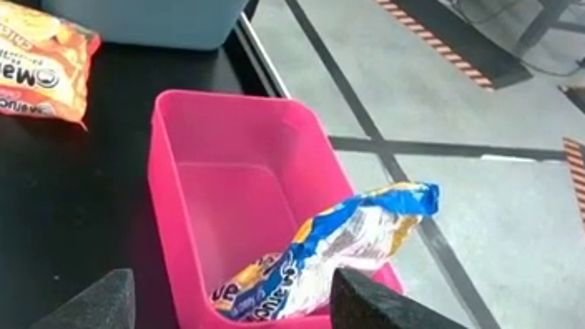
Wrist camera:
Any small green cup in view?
No.
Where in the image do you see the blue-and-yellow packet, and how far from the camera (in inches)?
<321, 250>, 10 inches
